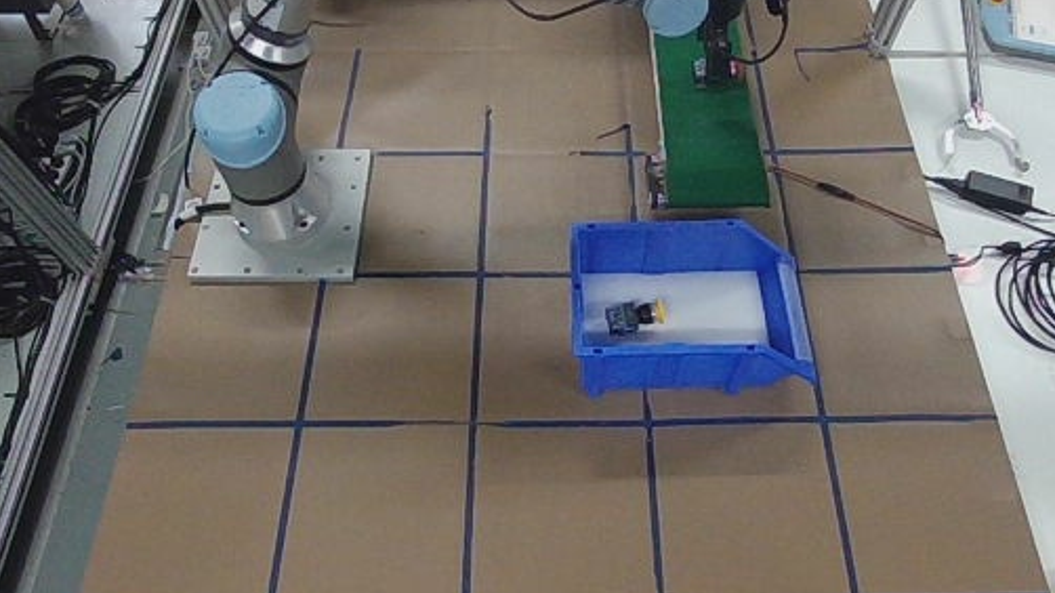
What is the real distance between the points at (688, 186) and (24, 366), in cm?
163.2
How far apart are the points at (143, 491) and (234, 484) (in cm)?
11.6
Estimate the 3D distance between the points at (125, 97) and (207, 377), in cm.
157.5
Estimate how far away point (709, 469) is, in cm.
102.8
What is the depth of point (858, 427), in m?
1.053
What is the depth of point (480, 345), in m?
1.118
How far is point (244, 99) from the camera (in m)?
1.034
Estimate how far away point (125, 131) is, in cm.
219.4
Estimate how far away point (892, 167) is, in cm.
126.9
